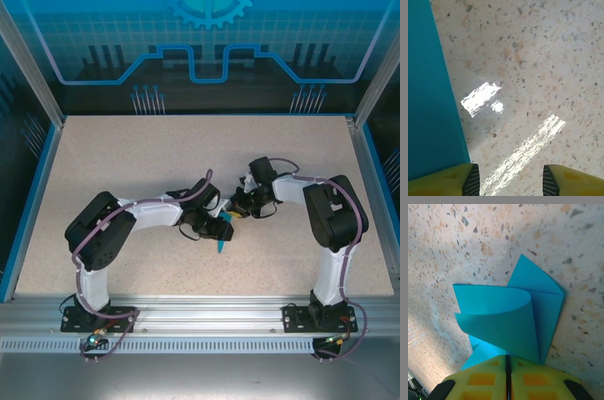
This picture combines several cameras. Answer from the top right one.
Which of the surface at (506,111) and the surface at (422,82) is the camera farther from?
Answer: the surface at (506,111)
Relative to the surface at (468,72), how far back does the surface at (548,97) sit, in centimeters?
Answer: 3.3 centimetres
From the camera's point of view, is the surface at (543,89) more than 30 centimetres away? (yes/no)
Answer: no
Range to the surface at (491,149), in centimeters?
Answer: 11.3 centimetres
